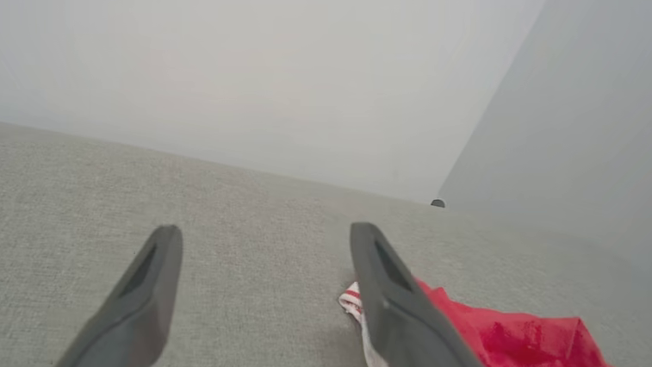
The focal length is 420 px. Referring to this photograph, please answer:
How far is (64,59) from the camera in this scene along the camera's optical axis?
0.514 m

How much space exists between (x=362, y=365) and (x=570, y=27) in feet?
2.413

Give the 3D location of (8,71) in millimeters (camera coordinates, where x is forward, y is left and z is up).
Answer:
(501, 417, 148)

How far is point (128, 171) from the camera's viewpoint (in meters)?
0.352

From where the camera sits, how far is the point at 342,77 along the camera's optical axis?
0.639 m

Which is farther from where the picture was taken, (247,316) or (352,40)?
(352,40)

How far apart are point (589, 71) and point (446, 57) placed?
33.0 cm

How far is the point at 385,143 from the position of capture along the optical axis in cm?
72.2

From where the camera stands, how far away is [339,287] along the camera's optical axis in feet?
1.021

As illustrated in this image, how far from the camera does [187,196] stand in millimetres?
346

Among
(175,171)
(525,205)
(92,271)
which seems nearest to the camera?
(92,271)

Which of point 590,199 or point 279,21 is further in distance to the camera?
point 590,199

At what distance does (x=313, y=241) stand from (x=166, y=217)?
118mm

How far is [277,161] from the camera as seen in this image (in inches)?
27.00

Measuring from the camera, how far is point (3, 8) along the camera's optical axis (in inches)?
18.23

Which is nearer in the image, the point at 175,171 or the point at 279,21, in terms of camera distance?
the point at 175,171

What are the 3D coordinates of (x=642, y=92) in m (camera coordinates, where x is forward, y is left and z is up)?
(0.874, -0.609, 0.177)

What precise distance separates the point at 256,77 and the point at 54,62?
0.273 meters

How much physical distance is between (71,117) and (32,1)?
0.159 m

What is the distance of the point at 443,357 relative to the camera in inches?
2.86

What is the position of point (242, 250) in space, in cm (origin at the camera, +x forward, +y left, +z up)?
(30.6, 6.1, -4.9)

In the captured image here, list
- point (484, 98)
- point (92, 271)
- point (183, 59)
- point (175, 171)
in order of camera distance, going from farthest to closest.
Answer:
point (484, 98) → point (183, 59) → point (175, 171) → point (92, 271)

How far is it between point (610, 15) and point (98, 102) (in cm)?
84.8
